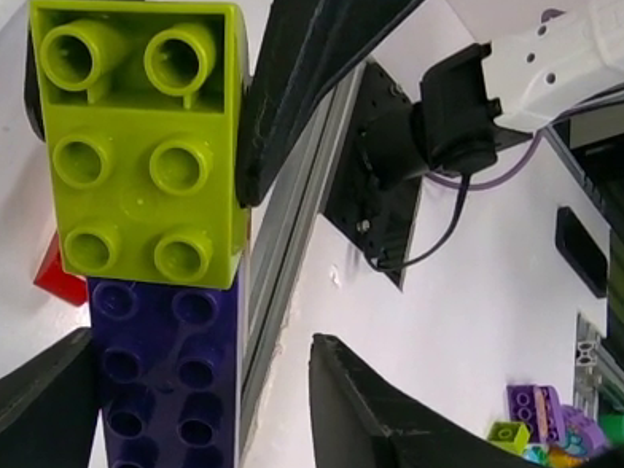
**Could the gripper sweep through the whole left half of the photo and hit the lime green lego seen at (x=140, y=80)?**
Yes

**A hand reaching in from which edge of the photo is less likely to knock the purple two-by-four brick seen at (x=166, y=339), right or left?**
Right

